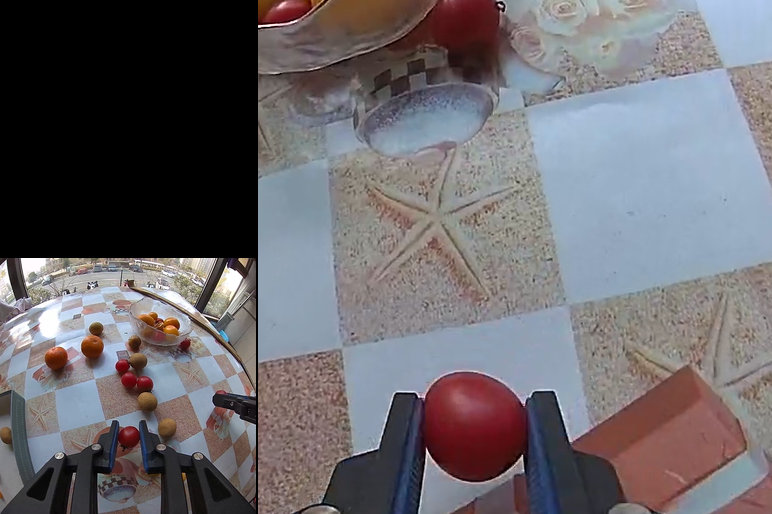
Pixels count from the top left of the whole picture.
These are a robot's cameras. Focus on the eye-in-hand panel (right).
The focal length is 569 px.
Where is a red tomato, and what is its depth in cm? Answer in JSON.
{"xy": [472, 426], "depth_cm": 10.7}
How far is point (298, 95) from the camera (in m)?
0.193
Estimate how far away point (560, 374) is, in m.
0.147
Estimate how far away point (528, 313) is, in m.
0.154
